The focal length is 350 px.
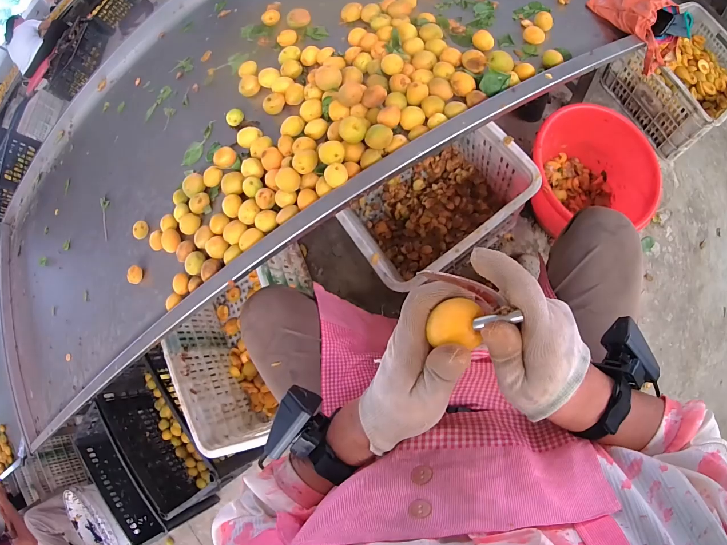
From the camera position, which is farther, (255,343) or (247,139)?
(247,139)

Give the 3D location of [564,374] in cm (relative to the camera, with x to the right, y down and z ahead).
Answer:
(13.2, 6.8, 20.0)

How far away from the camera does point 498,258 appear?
21.0cm

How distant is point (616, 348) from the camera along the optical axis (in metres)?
0.238

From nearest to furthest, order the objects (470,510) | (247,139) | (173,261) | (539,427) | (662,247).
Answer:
1. (470,510)
2. (539,427)
3. (247,139)
4. (173,261)
5. (662,247)

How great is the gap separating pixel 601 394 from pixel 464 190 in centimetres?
69.3

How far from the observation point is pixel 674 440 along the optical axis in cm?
19.9

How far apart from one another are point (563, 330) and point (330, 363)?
35.4 cm

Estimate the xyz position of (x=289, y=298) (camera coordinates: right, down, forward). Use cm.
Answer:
(-11.6, 4.0, 54.5)

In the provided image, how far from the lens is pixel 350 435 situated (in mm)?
263

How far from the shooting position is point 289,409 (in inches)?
10.83

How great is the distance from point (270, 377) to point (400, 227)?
0.512 m

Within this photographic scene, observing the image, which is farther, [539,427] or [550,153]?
[550,153]

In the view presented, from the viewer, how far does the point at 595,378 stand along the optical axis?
0.227 metres

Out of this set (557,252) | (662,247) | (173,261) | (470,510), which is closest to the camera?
(470,510)

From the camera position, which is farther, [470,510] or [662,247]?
[662,247]

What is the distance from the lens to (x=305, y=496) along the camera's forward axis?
0.272 meters

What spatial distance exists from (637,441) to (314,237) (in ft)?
2.979

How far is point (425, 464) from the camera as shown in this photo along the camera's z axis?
0.240 meters

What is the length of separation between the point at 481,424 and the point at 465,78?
1.579 ft

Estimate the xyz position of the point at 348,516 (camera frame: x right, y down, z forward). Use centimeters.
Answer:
(-1.5, 18.4, 22.0)

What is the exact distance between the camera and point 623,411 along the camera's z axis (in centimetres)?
20.9

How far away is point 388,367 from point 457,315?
0.200 ft
